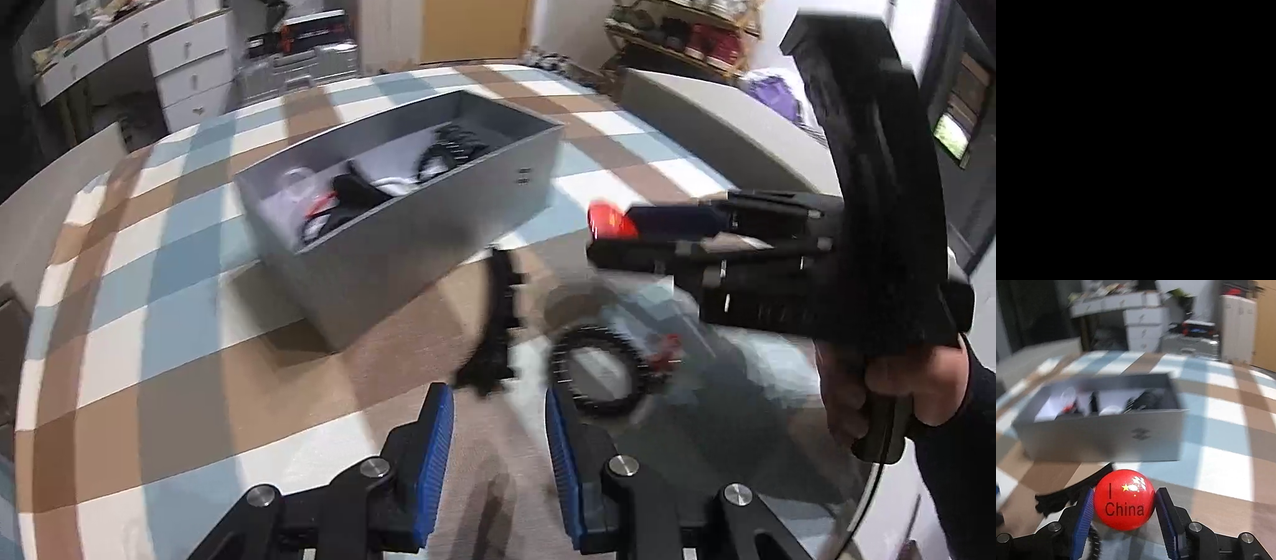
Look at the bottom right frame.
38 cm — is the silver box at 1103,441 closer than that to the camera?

Yes

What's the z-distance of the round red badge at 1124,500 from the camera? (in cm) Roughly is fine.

11 cm

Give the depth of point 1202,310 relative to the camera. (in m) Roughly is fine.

1.60 m

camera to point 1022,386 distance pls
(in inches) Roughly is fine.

17 in

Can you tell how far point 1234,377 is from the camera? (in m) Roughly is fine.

0.37 m

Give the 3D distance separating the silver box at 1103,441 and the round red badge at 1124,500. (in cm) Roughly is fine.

8 cm

